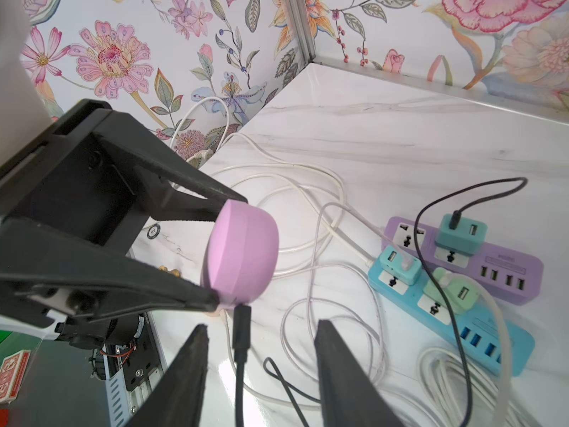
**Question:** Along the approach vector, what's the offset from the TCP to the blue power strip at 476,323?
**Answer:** 12.1 cm

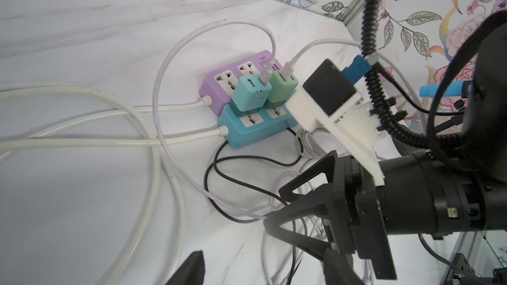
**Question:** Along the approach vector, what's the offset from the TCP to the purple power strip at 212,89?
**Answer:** 20.7 cm

